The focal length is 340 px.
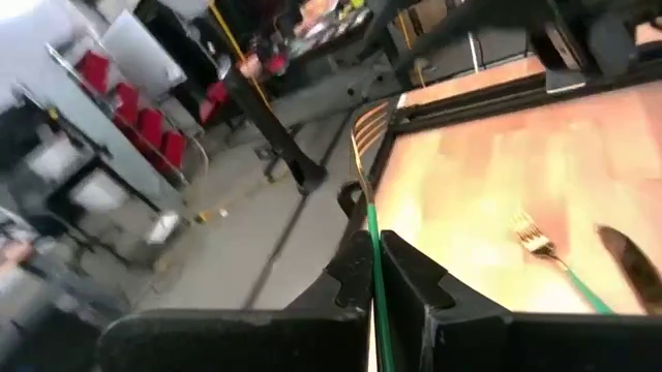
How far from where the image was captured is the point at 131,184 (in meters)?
3.499

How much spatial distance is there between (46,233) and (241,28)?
2553 mm

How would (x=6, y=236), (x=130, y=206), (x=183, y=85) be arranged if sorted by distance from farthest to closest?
(x=183, y=85) > (x=130, y=206) > (x=6, y=236)

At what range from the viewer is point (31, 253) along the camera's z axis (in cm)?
235.1

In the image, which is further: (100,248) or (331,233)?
(100,248)

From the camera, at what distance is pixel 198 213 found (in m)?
3.278

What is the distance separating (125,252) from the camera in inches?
124.10

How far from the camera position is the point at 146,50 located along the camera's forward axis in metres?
3.605

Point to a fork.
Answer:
[378,277]

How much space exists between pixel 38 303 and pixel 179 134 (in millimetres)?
2257

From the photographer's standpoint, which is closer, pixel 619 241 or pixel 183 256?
pixel 619 241

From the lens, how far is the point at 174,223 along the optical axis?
306.4cm

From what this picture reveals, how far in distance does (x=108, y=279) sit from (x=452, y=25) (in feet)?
12.270

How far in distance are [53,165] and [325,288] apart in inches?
132.73

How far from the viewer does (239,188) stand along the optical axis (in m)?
3.162

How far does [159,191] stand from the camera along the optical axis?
3.709m

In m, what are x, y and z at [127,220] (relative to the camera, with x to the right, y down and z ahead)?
(-2.109, 0.318, 3.397)

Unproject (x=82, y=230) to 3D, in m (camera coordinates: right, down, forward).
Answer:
(-2.180, 0.359, 2.869)
